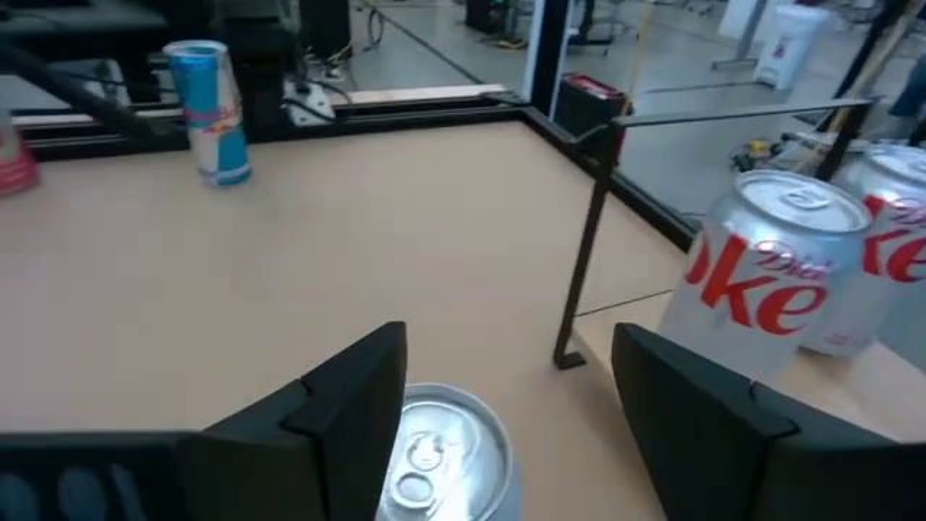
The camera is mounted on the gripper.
Operator: Operator check: the silver can at (x=886, y=178) left or right of TCP?
Robot: right
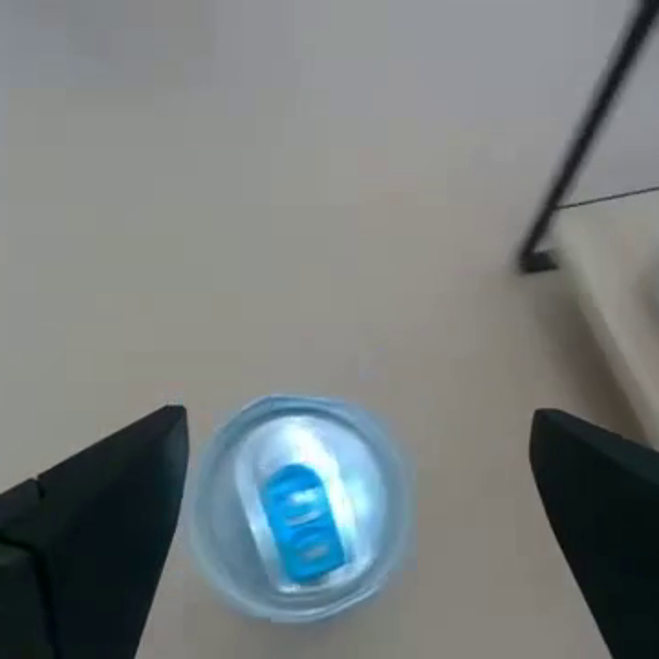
Operator: Operator check: the thin black post at (x=539, y=262) left or right of TCP?
Robot: right
